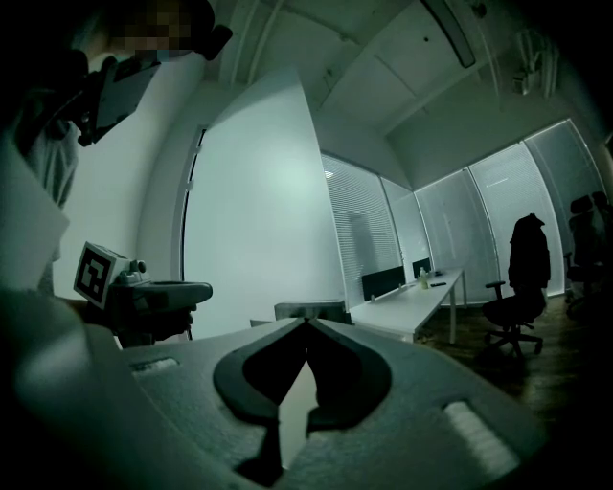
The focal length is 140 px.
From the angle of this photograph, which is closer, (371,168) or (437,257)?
(371,168)

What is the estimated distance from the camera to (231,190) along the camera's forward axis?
84.6 cm

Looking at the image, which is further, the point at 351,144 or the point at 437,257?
the point at 437,257

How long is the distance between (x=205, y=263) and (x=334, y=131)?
6.777 feet

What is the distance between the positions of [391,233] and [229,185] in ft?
5.91

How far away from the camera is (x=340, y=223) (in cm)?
129.8

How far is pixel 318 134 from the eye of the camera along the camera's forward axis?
143.6cm

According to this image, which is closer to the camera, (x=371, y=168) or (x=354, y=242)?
(x=354, y=242)

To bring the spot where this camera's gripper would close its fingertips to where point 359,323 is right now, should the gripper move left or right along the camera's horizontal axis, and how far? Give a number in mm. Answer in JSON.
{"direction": "right", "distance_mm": 347}

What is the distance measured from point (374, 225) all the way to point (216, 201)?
1518 millimetres

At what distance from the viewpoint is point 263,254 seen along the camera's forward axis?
735 mm

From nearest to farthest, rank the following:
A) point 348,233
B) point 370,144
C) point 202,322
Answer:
point 202,322 < point 348,233 < point 370,144

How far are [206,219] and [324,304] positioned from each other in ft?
2.88

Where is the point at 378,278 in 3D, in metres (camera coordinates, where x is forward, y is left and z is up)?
(1.312, -0.690, -0.340)

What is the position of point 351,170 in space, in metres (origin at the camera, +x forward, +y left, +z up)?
(1.580, -0.509, 0.883)

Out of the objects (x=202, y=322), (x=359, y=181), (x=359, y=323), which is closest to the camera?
(x=202, y=322)

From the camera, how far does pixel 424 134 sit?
1920mm

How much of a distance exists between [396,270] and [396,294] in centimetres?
32.2

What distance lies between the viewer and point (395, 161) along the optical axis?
7.683 ft

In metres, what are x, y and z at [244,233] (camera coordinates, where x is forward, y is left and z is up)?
(0.782, 0.365, 0.065)

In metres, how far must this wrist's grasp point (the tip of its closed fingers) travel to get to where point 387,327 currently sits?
0.84

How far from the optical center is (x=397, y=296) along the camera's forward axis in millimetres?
1195

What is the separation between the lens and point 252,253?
0.76 m

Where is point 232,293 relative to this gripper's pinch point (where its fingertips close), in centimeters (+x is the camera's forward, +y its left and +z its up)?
(66.2, 44.3, -23.6)

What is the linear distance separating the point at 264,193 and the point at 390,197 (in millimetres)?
1846

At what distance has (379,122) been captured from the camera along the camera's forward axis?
2224 mm

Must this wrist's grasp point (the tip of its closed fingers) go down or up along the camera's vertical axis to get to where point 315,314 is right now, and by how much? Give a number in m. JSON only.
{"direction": "down", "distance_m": 0.096}
